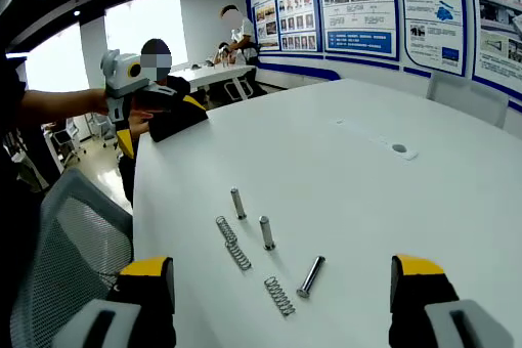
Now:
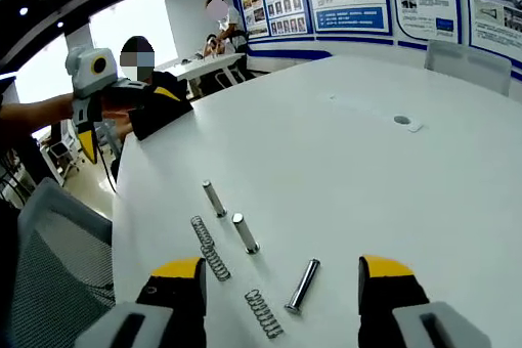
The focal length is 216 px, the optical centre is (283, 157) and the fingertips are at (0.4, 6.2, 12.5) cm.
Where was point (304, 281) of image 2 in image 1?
[311, 273]
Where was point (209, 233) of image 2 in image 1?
[232, 231]
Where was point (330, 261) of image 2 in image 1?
[333, 258]
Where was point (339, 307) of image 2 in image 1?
[341, 294]
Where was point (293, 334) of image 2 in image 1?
[302, 313]
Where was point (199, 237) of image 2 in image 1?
[223, 234]
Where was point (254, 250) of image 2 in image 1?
[271, 247]
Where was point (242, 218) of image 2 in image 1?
[267, 220]
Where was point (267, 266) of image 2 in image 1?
[281, 260]
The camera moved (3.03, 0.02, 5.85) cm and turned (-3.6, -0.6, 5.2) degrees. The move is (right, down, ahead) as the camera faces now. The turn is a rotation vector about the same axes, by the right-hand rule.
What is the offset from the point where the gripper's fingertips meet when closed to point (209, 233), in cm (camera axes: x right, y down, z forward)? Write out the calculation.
In image 1: (232, 231)
Lens distortion: too large to triangulate
Estimated depth ≈ 24.9 cm
Right of the camera ≈ -9.3 cm
Down from the camera ≈ 9.6 cm
From the fingertips = (right, down, depth) - fingertips = (-9.3, 9.6, 24.9) - (0.4, 6.2, 12.5) = (-9.7, 3.4, 12.4) cm
Would closing now pinch that exact spot? no
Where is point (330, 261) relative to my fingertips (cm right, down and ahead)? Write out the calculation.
In image 1: (333, 258)
Lens distortion: too large to triangulate
Estimated depth ≈ 20.2 cm
Right of the camera ≈ 4.8 cm
Down from the camera ≈ 10.7 cm
From the fingertips = (right, down, depth) - fingertips = (4.8, 10.7, 20.2) - (0.4, 6.2, 12.5) = (4.4, 4.5, 7.7) cm
Would closing now pinch that exact spot? no
